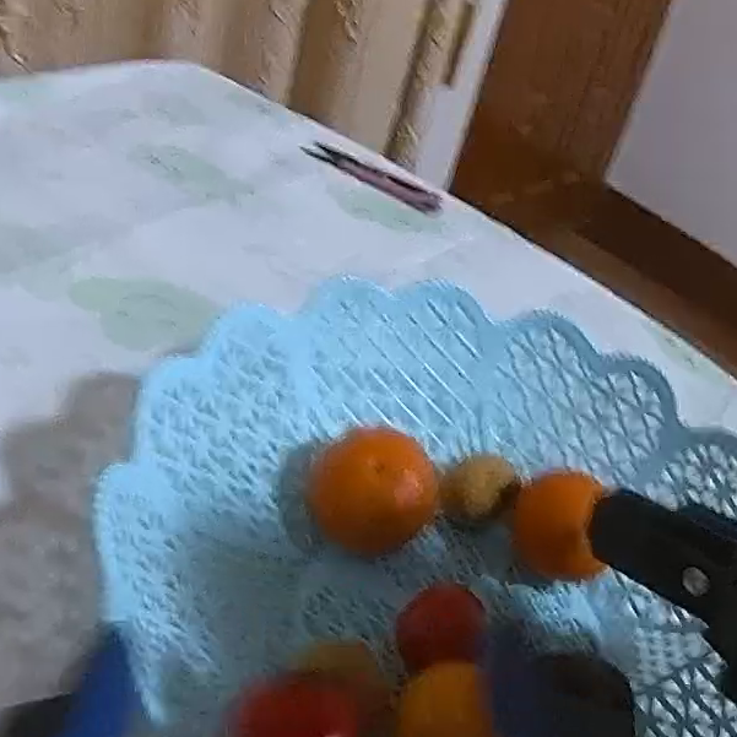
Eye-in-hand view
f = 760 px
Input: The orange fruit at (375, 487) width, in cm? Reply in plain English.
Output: From the image, the width of the orange fruit at (375, 487) is estimated at 3.9 cm.
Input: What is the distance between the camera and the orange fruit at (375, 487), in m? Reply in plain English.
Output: Measured from the camera, the orange fruit at (375, 487) is 0.220 m away.
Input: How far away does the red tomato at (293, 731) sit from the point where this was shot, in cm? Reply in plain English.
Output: Relative to the camera, the red tomato at (293, 731) sits at a depth of 14.3 cm.
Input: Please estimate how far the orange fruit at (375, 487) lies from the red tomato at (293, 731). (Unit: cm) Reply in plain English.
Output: The direct distance between the orange fruit at (375, 487) and the red tomato at (293, 731) works out to 9.2 cm.
